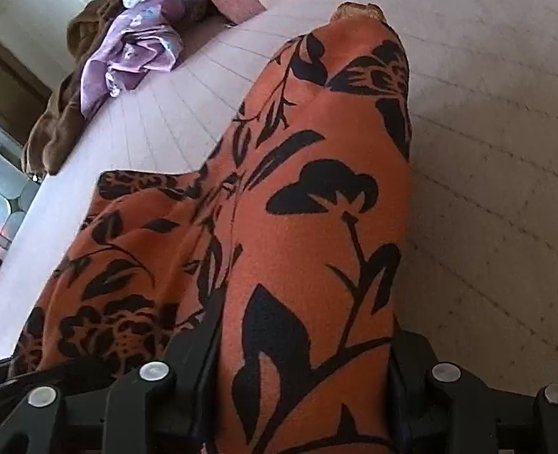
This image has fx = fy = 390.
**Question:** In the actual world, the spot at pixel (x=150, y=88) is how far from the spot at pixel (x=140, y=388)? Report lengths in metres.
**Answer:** 0.625 metres.

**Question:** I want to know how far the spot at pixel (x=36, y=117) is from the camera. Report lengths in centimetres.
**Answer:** 111.0 centimetres.

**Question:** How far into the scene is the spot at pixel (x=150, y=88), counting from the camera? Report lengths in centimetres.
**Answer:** 60.6 centimetres.

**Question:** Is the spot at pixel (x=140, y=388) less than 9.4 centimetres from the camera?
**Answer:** Yep.

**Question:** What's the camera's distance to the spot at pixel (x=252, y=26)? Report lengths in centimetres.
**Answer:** 50.4 centimetres.

